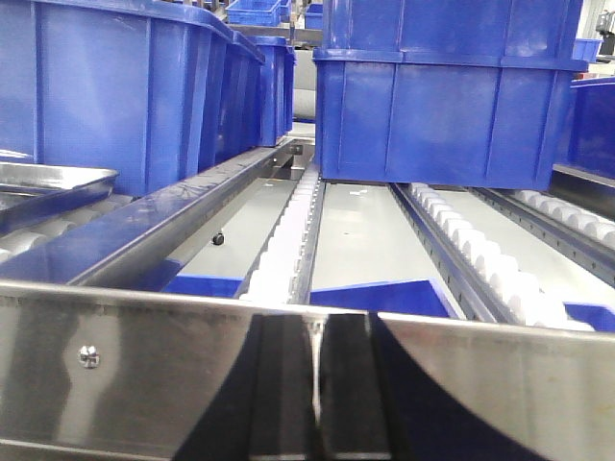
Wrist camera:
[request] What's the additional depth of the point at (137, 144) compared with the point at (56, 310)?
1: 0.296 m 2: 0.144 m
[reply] 1
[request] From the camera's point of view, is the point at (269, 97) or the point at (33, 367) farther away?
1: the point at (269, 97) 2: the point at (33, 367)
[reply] 1
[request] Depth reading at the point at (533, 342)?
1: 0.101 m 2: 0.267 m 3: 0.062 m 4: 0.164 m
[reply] 4
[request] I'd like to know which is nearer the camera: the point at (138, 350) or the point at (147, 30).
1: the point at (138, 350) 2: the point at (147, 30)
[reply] 1
